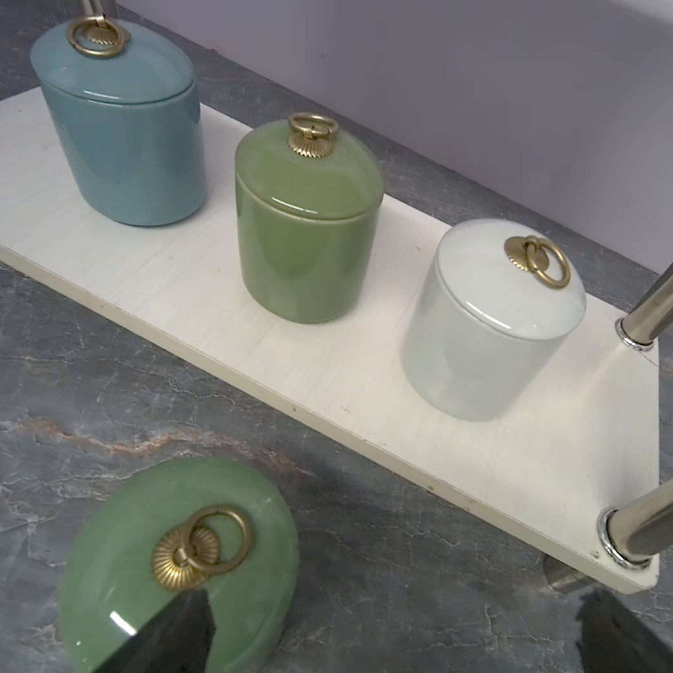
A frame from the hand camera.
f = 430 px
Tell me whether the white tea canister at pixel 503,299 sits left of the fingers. nope
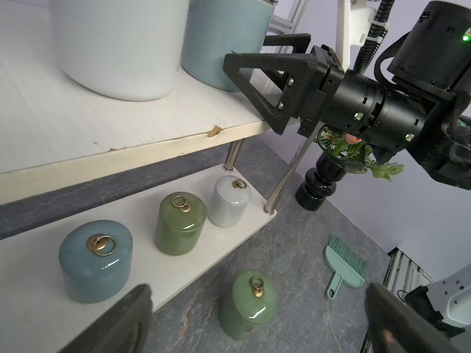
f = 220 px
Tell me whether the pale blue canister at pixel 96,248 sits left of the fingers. yep
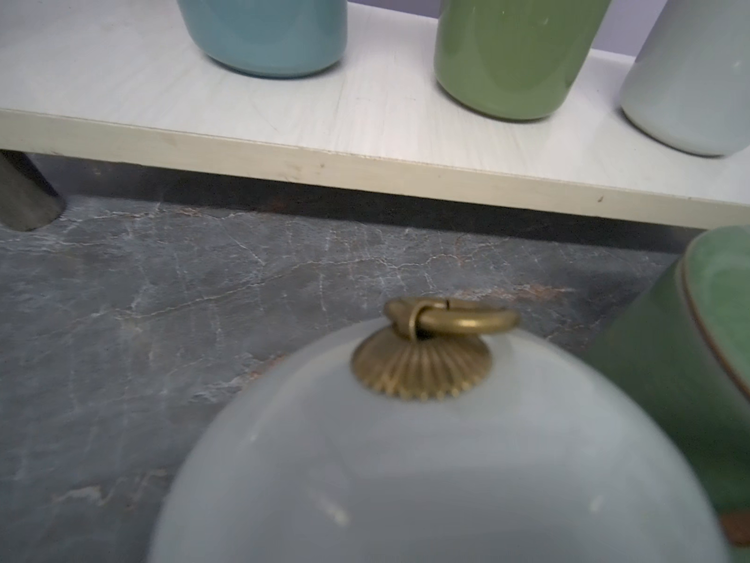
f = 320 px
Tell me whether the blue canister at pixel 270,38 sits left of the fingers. yep
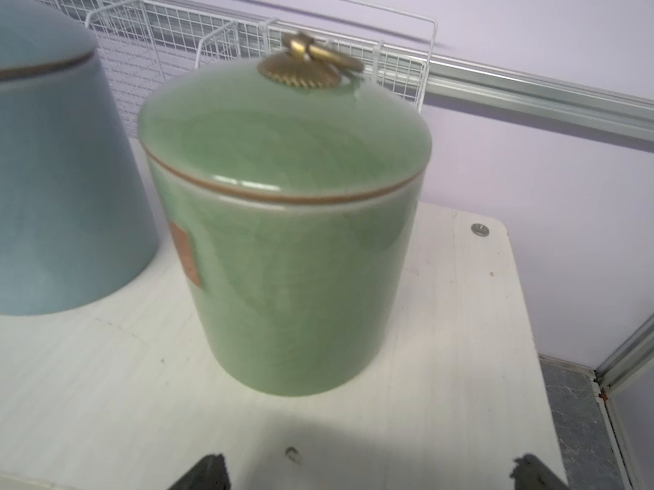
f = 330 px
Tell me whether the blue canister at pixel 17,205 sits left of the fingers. yep
